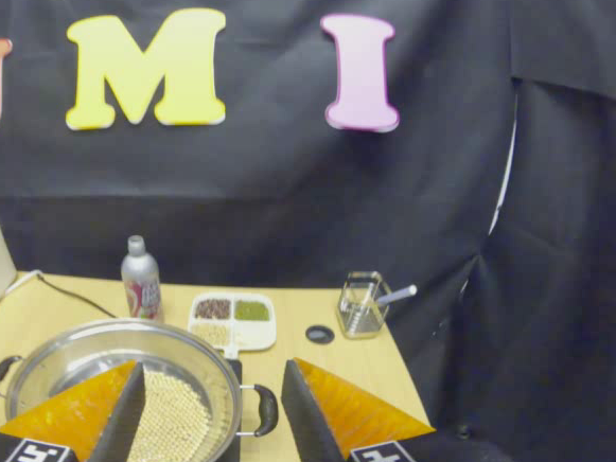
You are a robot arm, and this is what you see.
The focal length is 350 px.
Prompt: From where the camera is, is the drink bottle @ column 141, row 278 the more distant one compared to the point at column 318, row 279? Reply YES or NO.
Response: NO

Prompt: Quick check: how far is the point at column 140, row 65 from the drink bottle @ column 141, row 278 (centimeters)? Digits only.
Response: 47.7

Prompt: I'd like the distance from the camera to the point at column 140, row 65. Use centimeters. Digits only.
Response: 54.2

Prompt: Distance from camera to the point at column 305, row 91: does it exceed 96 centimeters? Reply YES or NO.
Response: NO

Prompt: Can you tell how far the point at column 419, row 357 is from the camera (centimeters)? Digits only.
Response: 103.0

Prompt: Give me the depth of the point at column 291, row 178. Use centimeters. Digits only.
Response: 69.9

